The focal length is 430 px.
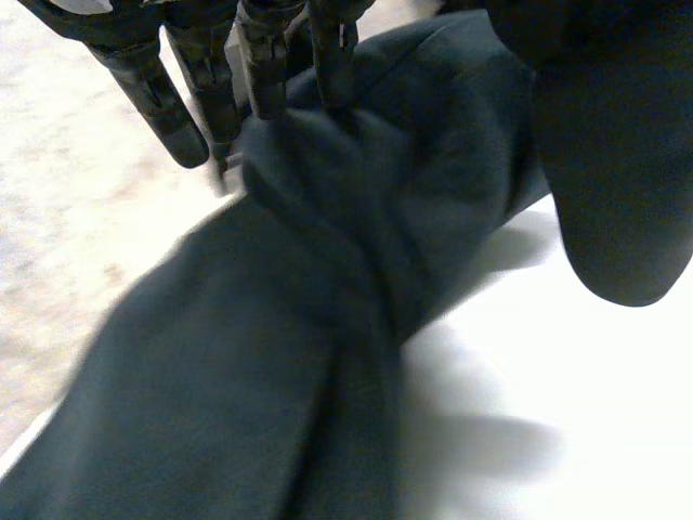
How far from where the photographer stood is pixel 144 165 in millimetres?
776

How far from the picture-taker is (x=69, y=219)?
68.8 centimetres

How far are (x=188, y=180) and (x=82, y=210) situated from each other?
201 mm

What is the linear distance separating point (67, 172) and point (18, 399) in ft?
1.168

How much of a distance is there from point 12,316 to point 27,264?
0.262 ft

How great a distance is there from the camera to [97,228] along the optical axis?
718mm

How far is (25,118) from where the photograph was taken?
65.0 centimetres

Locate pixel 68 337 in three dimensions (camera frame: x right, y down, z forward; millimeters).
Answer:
(-450, 119, 680)

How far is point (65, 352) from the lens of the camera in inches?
26.58

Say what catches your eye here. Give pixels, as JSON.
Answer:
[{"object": "navy cloth", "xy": [271, 368]}]

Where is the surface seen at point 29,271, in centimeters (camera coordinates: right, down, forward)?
(-48.8, 1.2, 64.7)

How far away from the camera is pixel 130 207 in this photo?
29.80 inches

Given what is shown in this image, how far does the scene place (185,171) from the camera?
83.4 cm

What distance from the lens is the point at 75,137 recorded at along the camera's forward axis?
2.289ft

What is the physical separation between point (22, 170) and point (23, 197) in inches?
1.64
